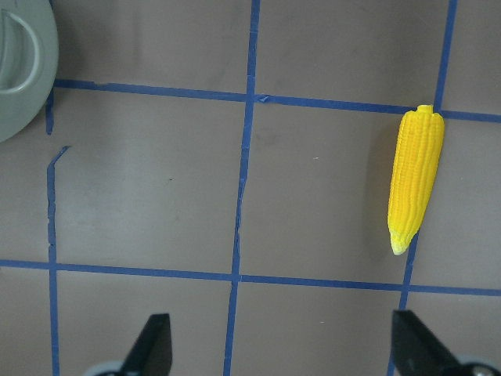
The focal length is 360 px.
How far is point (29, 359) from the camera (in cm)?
51.9
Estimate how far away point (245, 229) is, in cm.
48.6
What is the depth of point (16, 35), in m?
0.360
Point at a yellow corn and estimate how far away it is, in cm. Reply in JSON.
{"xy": [419, 140], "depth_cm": 42.1}
